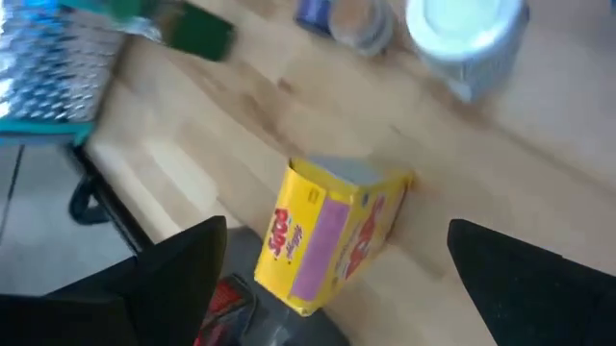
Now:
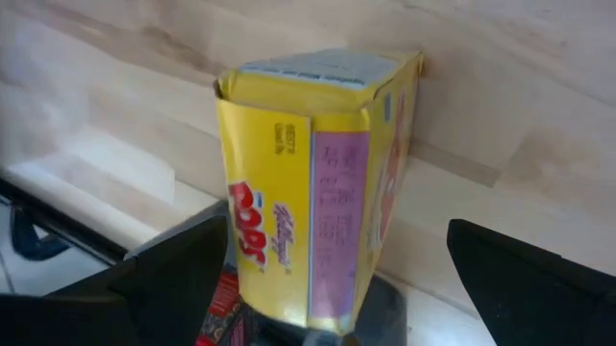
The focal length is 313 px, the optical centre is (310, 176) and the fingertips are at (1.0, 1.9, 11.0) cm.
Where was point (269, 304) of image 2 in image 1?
[272, 281]
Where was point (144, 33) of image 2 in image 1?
[241, 96]
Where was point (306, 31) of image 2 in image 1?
[347, 136]
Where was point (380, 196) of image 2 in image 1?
[351, 246]
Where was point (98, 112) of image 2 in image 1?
[184, 134]
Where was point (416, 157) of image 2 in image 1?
[390, 243]
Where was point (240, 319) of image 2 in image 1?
[220, 324]
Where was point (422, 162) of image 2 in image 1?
[393, 247]
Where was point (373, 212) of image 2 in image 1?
[342, 251]
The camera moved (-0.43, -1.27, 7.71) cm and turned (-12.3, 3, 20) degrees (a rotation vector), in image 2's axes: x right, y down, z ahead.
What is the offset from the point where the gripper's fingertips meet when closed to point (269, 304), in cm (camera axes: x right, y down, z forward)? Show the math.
Match in image 1: (272, 281)
Lens distortion: small
Corrected for the turn = (272, 281) rotated by (12.3, -3, -20) degrees = (283, 221)
Shift in y = 221 - 304 = -83 px
Pixels from centre = 221 - 176 = 45 px
Depth = (focal length * move down - pixels from centre * move ahead) / shift = (313 * (-1.27) - 45 * 7.71) / (-83) = (-397.51 - 346.95) / (-83) = -744.46 / (-83) = 9.0 cm
Right of the camera = (x - centre x) * depth / focal length = (269 - 310) * 9.0 / 313 = -1.2 cm
Down from the camera = (y - centre y) * depth / focal length = (304 - 176) * 9.0 / 313 = 3.7 cm
Offset = (right, down, depth) - fingertips = (-1.2, 3.7, 9.0) - (1.0, 1.9, 11.0) = (-2.2, 1.8, -2.0) cm
Between the fingers? maybe
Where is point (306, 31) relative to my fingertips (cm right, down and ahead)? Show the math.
Match in image 1: (347, 136)
Lens distortion: small, but there's too little parallax to triangulate reliably
Depth ≈ 18.0 cm
Right of the camera = (x - centre x) * depth / focal length = (306 - 310) * 18.0 / 313 = -0.2 cm
Down from the camera = (y - centre y) * depth / focal length = (31 - 176) * 18.0 / 313 = -8.3 cm
Offset = (right, down, depth) - fingertips = (-0.2, -8.3, 18.0) - (1.0, 1.9, 11.0) = (-1.2, -10.2, 7.0) cm
Between the fingers? no
